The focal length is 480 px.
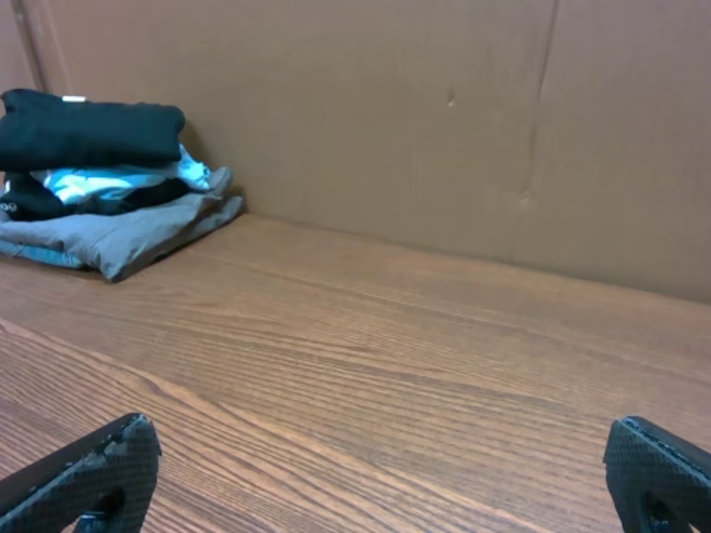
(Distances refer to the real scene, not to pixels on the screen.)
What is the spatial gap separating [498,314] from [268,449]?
0.926ft

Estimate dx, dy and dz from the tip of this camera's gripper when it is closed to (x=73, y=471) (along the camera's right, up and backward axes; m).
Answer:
(-0.047, 0.004, 0.022)

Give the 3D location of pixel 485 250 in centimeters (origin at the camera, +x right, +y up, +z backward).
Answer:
(17.4, 2.1, -63.4)

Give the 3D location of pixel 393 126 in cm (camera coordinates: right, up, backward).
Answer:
(4.9, 17.9, -61.2)

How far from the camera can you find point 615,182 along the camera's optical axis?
525mm

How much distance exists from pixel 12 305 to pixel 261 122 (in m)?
0.39

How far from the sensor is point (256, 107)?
2.296 feet

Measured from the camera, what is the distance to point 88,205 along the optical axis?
61.2 centimetres

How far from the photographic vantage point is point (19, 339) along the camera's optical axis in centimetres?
46.7

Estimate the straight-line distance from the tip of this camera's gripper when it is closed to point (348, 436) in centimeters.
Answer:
27.5

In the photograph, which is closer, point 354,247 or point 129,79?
point 354,247

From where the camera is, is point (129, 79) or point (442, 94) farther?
point (129, 79)

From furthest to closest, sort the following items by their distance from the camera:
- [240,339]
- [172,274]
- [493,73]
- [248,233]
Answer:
[248,233], [172,274], [493,73], [240,339]

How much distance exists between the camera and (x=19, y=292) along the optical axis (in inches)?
21.75

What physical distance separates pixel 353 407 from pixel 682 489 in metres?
0.32

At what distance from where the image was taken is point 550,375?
0.42 m

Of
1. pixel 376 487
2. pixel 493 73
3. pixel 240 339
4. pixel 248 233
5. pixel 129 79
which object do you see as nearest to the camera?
pixel 376 487

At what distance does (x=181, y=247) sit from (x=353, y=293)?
26.9 cm

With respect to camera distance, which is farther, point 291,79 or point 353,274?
point 291,79

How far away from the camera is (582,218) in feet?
1.83

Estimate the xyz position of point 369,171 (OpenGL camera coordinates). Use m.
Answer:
(0.021, 0.131, -0.657)

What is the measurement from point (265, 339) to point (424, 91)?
345 millimetres

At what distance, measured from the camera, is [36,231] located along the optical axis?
57.9 centimetres

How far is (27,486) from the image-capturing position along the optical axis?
6.6cm

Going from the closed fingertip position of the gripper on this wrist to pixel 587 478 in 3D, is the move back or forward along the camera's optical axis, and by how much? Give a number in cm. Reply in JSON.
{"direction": "forward", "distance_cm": 22.0}

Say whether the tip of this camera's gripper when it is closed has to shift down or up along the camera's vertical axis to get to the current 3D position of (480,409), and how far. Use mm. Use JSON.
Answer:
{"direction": "down", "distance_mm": 79}

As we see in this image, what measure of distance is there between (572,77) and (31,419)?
0.58 meters
